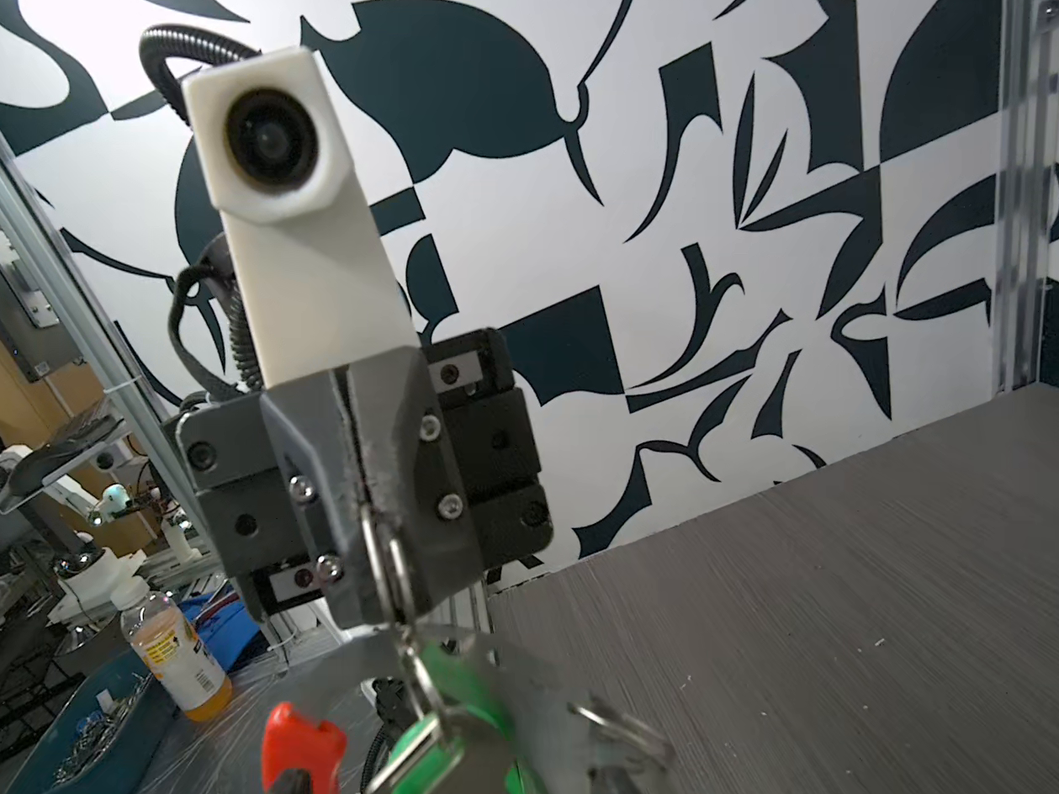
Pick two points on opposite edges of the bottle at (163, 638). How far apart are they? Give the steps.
Actual size ≈ 20.0 cm
Opposite edges: (122, 584), (219, 713)
Size in the image = √((219 − 122)² + (713 − 584)²) = 161 px
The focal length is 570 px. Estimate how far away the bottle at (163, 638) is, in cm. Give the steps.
Distance from the camera = focal length × actual size / size in the image = 570 × 20.0 / 161 = 70.8 cm
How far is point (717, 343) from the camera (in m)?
0.706
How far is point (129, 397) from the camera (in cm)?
66.7
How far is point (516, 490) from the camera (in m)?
0.172
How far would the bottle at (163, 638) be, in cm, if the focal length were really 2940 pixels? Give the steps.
Distance from the camera = focal length × actual size / size in the image = 2940 × 20.0 / 161 = 365.2 cm
